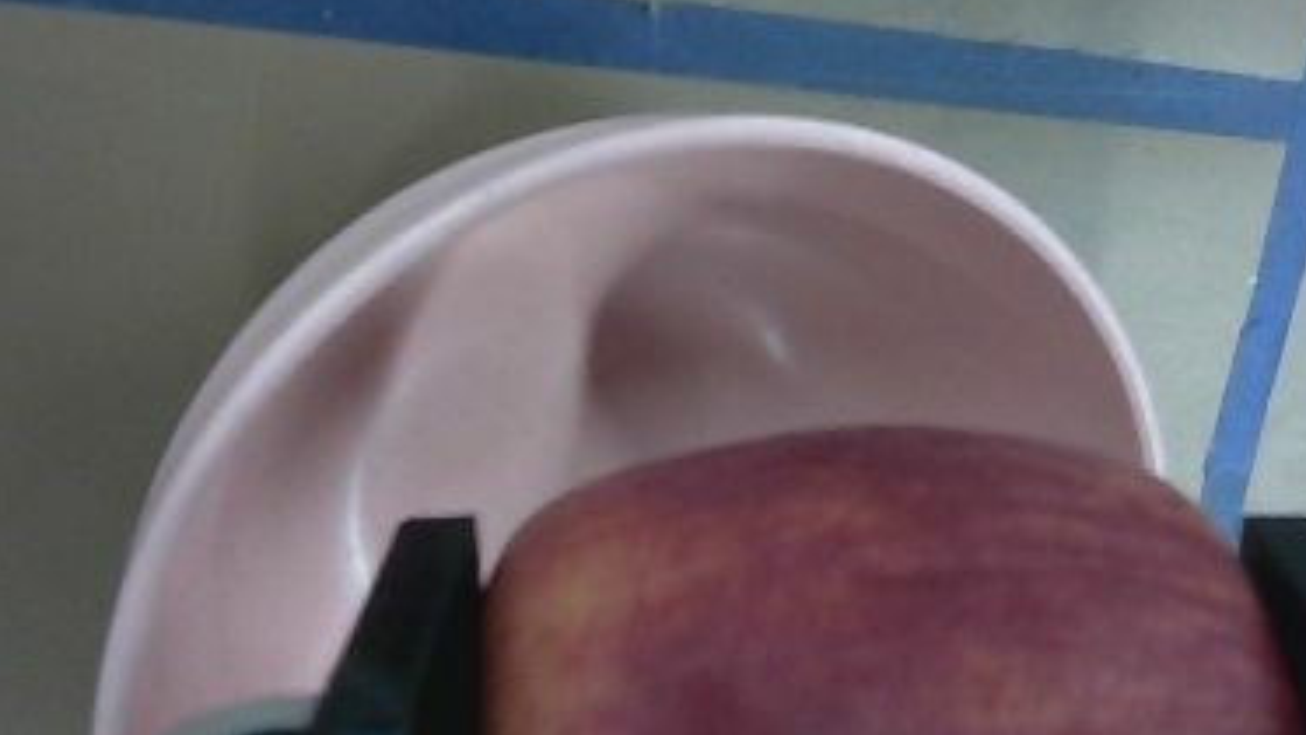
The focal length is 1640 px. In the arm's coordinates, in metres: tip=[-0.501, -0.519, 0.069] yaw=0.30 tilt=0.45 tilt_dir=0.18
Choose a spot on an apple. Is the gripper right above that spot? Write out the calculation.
Apple: at (894, 733)
Spot straight below the gripper: (857, 598)
Error right in the picture ≈ -0.016 m (measured in the arm's xy plane; from this camera angle, the point appears right of the landing spot)
Error up in the picture ≈ 0.010 m (measured in the arm's xy plane; from this camera angle, the point appears below the landing spot)
Picture right, in the arm's axes = (cos(yaw), sin(yaw)) = (cos(0.30), sin(0.30)) = (0.955, 0.296)
Picture up, in the arm's axes = (-sin(yaw), cos(yaw)) = (-0.296, 0.955)
Move = error right · picture right + error up · picture up = -0.016 · (0.955, 0.296) + 0.010 · (-0.296, 0.955) = (-0.018, 0.005) m
Goal = tip + move = (-0.501, -0.519) + (-0.018, 0.005) = (-0.519, -0.514) m
Length of the move = √((-0.018)² + 0.005²) = 0.019 m
Lined up (within 0.02 m)? 0.019 < 0.02, so yes
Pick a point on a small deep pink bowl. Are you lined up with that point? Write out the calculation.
Small deep pink bowl: at (607, 295)
Spot straight below the gripper: (857, 598)
Error right in the picture ≈ 0.001 m
Error up in the picture ≈ 0.010 m
Picture right, in the arm's axes = (cos(yaw), sin(yaw)) = (cos(0.30), sin(0.30)) = (0.955, 0.296)
Picture up, in the arm's axes = (-sin(yaw), cos(yaw)) = (-0.296, 0.955)
Move = error right · picture right + error up · picture up = 0.001 · (0.955, 0.296) + 0.010 · (-0.296, 0.955) = (-0.002, 0.010) m
Goal = tip + move = (-0.501, -0.519) + (-0.002, 0.010) = (-0.503, -0.509) m
Length of the move = √((-0.002)² + 0.010²) = 0.010 m
Lined up (within 0.02 m)? 0.010 < 0.02, so yes
